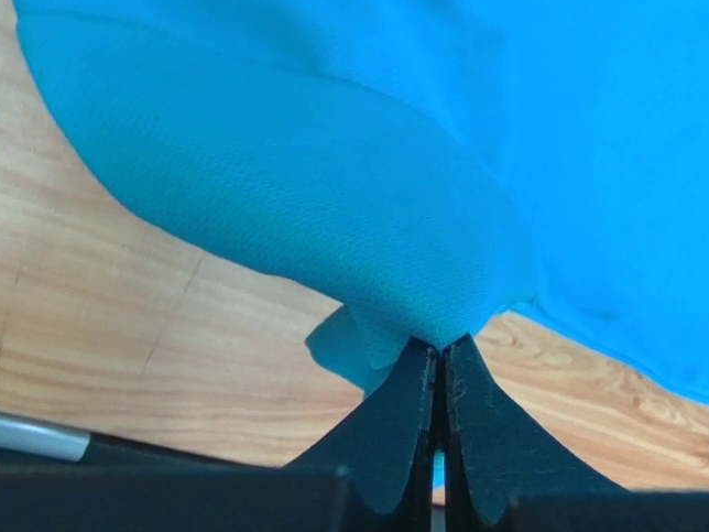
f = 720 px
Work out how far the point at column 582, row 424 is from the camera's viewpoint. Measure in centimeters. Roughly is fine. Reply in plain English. About 33 centimetres.
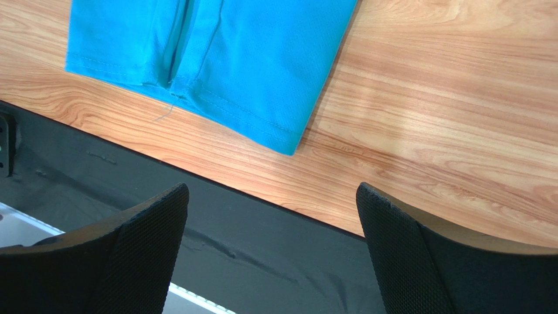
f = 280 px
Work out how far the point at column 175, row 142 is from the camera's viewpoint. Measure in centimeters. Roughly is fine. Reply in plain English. About 25 centimetres.
